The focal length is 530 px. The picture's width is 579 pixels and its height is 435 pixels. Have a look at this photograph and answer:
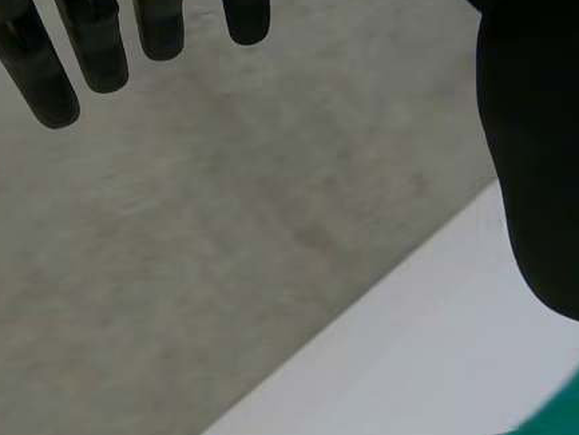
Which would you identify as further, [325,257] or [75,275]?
[325,257]

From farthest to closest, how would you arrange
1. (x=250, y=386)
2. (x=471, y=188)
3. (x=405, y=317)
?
1. (x=471, y=188)
2. (x=250, y=386)
3. (x=405, y=317)

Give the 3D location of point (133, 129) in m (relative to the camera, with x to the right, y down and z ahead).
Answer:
(-0.192, -0.108, 0.640)

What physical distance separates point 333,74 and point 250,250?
271mm

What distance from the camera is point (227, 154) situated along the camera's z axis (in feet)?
2.219

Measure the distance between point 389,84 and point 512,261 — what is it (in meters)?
0.349

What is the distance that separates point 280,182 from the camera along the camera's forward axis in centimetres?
69.5

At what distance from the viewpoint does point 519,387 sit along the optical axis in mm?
346

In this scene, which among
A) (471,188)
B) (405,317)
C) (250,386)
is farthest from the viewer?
(471,188)

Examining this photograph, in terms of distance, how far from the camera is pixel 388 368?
47.9 centimetres

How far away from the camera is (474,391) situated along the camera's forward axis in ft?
1.219

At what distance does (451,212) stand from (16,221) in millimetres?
579

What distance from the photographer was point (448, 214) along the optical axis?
2.538 feet

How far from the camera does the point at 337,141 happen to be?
728 millimetres

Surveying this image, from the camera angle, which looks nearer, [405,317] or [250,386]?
[405,317]

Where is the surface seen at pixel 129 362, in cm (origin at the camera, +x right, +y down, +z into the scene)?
(-19.1, 17.2, 60.9)

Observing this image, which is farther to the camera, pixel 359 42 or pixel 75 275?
pixel 359 42

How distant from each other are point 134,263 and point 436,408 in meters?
0.392

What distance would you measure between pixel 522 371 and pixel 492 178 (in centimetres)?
50.0

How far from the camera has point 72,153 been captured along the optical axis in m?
0.614

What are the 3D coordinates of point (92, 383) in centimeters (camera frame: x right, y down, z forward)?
(-23.0, 19.4, 59.3)

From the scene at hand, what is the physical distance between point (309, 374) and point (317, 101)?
36.3 centimetres

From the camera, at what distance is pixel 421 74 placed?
0.783 meters
